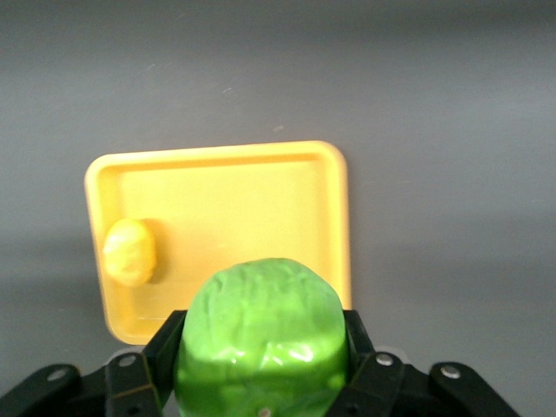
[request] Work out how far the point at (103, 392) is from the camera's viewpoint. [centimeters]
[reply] 10.4 cm
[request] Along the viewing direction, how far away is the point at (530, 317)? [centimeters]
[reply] 43.7 cm
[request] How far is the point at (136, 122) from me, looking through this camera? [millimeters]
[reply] 447 mm
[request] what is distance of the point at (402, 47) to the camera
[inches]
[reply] 15.8 in
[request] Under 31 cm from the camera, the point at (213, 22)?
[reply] no
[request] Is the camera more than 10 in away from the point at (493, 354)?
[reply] yes
